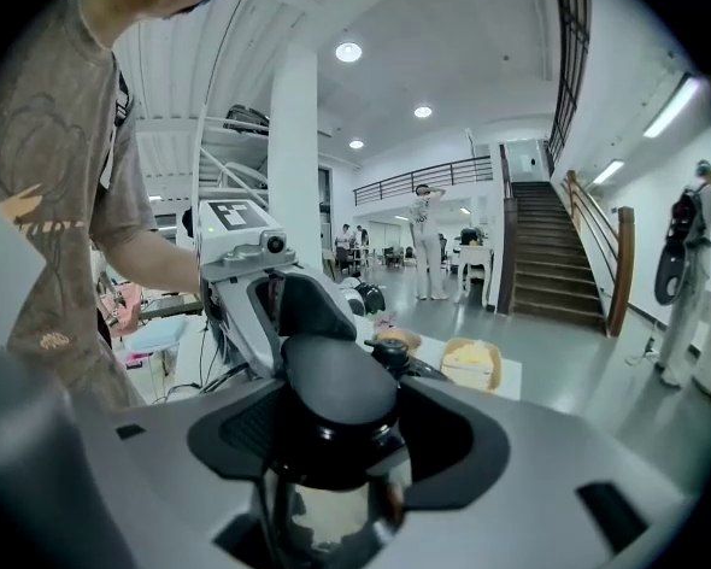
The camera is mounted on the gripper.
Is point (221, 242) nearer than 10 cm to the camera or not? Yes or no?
no
